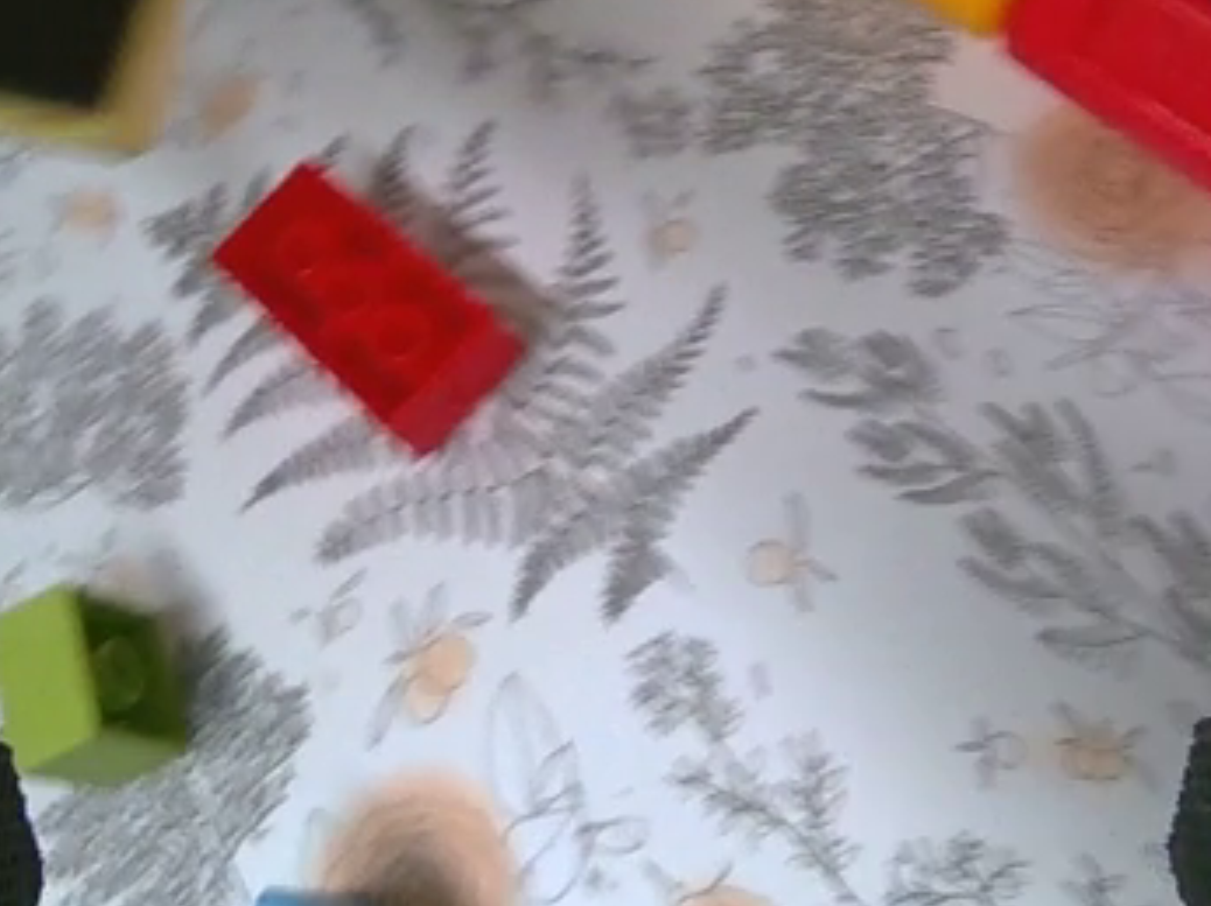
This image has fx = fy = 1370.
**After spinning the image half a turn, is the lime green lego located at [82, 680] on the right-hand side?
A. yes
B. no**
A

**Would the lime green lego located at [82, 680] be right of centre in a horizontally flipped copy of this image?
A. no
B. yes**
B

